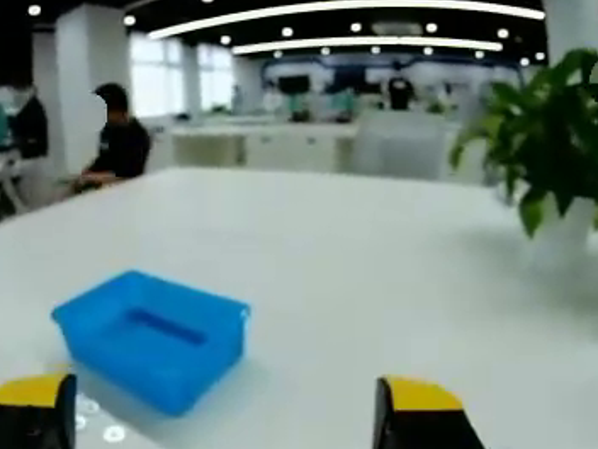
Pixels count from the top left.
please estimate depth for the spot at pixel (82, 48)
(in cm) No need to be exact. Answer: Somewhere near 301 centimeters.
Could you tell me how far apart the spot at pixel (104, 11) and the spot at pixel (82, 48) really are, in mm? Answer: Close to 560 millimeters.
